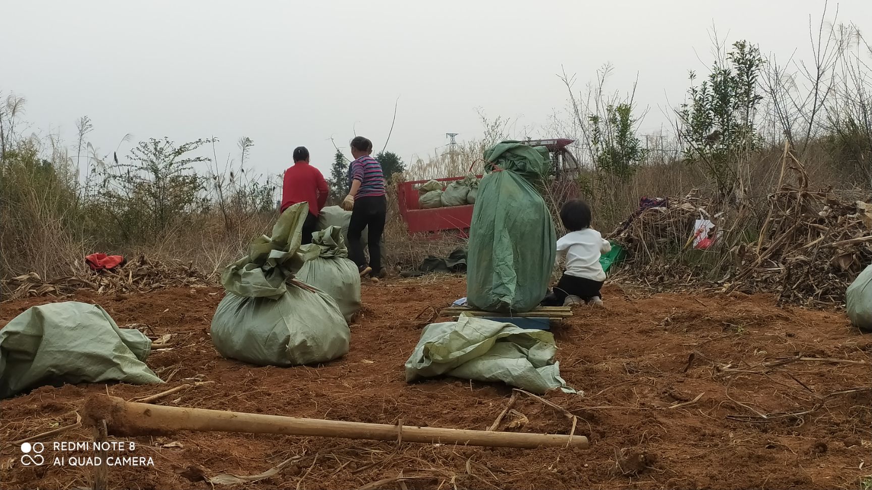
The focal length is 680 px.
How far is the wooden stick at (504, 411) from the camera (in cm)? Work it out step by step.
Endpoints: (517, 393), (490, 431)
Real size ≈ 18.2 cm
Size in pixels = √((517 - 490)² + (431 - 393)²) = 47 px
Distance = focal length × real size / size in pixels = 680 × 18.2 / 47 = 263.3 cm
